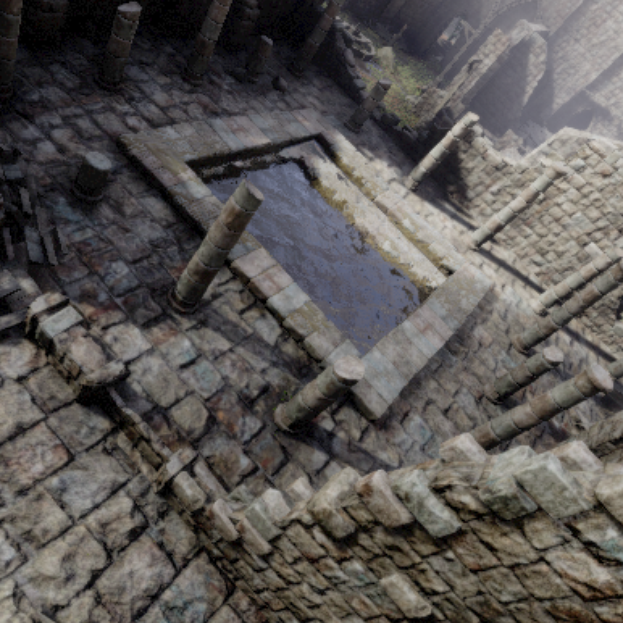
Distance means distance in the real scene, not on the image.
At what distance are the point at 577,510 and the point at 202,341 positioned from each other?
770 centimetres

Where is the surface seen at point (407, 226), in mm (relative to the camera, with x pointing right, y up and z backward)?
(3261, 2933, -19477)

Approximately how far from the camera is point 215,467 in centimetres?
921

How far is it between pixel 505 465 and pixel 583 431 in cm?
1223

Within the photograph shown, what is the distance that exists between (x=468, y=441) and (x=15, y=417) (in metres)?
6.66

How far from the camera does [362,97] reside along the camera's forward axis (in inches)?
975

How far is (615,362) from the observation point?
21.2 meters

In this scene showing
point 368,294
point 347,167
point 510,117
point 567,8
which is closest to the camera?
point 368,294

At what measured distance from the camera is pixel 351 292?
1572 centimetres

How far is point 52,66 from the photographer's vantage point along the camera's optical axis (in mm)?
13721

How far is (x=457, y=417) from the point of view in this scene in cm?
1454

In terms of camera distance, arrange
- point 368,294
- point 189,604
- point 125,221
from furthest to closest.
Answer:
point 368,294 > point 125,221 > point 189,604

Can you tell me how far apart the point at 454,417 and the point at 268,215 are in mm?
7771

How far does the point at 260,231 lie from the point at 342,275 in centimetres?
288

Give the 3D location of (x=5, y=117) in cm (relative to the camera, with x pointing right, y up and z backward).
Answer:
(-717, 454, -1156)

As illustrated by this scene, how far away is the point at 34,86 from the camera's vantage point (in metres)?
12.8

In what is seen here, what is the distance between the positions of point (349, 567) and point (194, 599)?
2.76 metres

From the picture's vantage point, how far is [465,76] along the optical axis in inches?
1251

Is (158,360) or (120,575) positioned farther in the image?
(158,360)

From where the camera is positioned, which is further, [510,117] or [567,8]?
[567,8]

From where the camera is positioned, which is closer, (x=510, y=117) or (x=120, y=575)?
(x=120, y=575)

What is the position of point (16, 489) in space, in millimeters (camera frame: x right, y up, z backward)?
(-4402, -2664, -6971)

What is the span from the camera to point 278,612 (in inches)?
308
